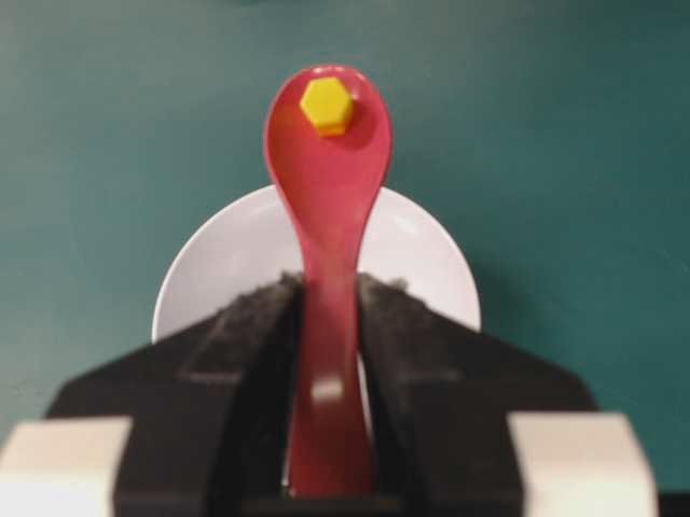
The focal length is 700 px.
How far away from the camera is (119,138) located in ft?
1.532

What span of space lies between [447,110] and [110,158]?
0.223 metres

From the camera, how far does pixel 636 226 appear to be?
0.406m

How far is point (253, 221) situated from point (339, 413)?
22.1cm

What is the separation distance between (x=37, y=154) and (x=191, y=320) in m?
0.201

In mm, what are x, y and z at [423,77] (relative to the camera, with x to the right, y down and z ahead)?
(55, -128, 468)

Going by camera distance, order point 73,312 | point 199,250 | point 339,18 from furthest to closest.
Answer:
point 339,18 > point 73,312 > point 199,250

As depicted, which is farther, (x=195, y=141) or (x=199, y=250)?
(x=195, y=141)

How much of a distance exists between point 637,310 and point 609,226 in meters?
0.054

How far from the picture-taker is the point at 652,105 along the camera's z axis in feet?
1.451

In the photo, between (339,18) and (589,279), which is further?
(339,18)

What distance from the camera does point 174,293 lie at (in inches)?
13.44

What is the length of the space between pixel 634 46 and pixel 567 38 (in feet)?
0.142

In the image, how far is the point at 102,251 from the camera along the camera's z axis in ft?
1.406

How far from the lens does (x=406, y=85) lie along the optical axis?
1.529ft

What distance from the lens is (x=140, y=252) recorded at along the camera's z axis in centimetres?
42.6

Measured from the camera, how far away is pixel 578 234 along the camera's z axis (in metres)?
0.407

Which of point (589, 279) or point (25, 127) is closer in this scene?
point (589, 279)

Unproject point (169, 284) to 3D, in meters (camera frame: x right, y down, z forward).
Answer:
(-0.083, 0.008, 0.340)

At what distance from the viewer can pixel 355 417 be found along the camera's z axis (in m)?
0.155

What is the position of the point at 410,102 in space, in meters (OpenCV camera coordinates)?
(0.046, -0.109, 0.460)

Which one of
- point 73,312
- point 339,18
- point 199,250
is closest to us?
point 199,250

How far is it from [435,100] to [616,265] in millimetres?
156
